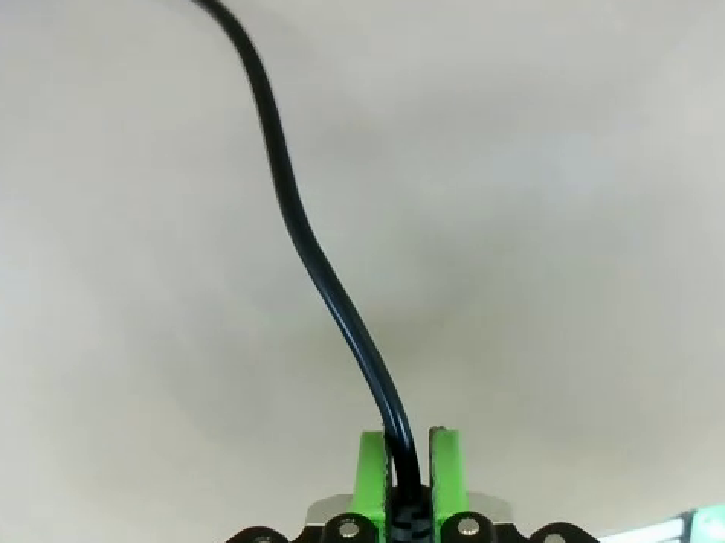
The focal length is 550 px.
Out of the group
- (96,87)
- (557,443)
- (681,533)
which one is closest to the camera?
(96,87)

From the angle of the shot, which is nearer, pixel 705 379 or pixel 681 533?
pixel 705 379

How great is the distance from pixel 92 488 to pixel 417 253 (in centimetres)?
25.5

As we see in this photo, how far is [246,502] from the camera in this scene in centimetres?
30.0

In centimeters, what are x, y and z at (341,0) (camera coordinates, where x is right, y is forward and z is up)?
(-1.1, 23.5, 12.5)

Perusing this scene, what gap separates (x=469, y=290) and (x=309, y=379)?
0.304 ft

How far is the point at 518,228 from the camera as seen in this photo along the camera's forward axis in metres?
0.253

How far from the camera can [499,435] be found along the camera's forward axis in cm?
27.7

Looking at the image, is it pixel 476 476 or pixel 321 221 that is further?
pixel 476 476

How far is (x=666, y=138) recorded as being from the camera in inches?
9.27

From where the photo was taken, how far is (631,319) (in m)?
0.257

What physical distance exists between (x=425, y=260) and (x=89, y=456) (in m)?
0.238

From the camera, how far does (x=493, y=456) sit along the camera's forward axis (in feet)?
0.920

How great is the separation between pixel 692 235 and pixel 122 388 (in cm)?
31.7

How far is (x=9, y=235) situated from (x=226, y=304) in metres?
0.141

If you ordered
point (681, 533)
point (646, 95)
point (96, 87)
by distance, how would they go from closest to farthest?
point (646, 95), point (96, 87), point (681, 533)

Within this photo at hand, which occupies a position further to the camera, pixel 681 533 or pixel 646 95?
pixel 681 533

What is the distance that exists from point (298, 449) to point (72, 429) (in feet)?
0.478

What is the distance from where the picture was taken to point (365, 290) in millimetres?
266

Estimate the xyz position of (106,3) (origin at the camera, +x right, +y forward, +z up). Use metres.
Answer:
(-0.133, 0.242, 0.139)

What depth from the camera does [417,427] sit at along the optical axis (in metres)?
0.280

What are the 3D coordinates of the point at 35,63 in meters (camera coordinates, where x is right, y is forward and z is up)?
(-0.179, 0.251, 0.116)

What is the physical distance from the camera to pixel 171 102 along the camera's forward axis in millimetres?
252
